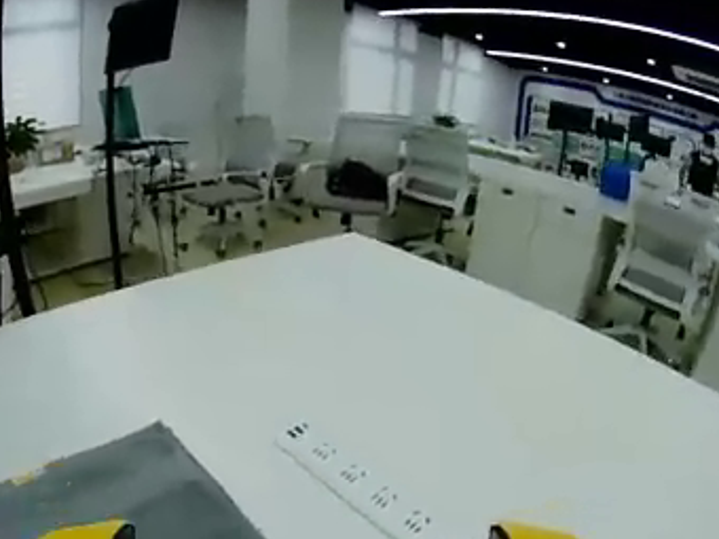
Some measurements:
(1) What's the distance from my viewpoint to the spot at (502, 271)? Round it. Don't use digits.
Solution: Two hundred seventy-five centimetres
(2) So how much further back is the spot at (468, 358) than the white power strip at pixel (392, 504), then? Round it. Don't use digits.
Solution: Twenty-seven centimetres
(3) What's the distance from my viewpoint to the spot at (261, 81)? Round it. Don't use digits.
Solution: Four hundred forty-seven centimetres
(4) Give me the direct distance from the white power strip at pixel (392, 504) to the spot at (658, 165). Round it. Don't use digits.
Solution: Three hundred thirty-seven centimetres
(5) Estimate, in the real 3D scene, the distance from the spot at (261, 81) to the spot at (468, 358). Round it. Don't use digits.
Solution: Four hundred fifty-six centimetres
